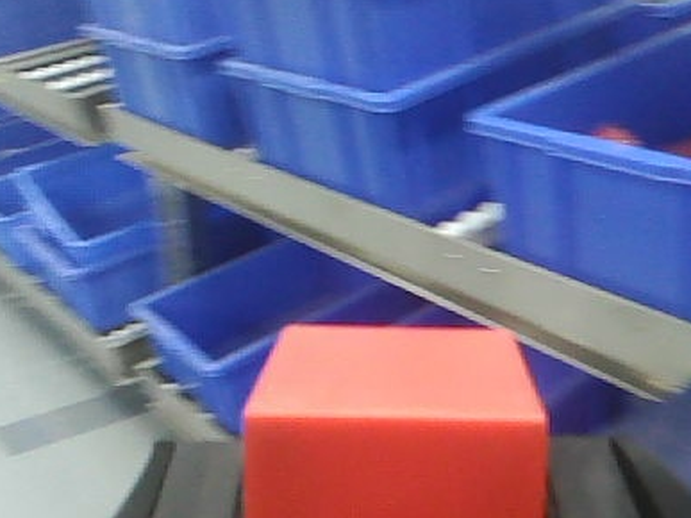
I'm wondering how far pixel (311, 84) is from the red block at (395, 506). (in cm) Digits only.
101.9

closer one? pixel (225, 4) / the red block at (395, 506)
red block at (395, 506)

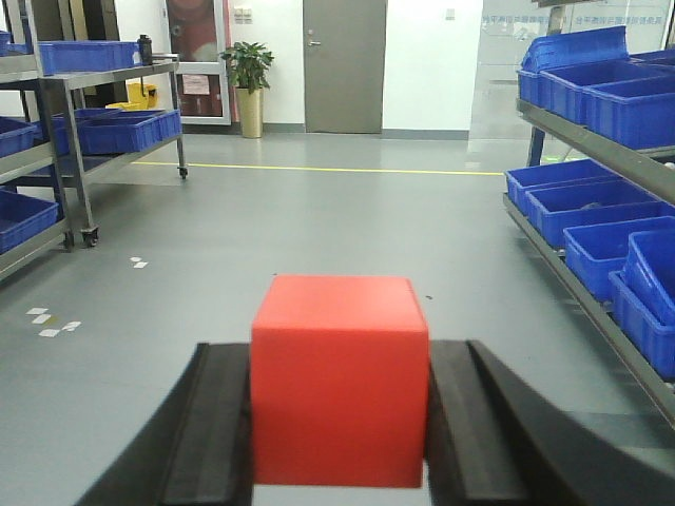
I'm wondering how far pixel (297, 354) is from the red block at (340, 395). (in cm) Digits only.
1.1

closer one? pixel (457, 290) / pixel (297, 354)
pixel (297, 354)

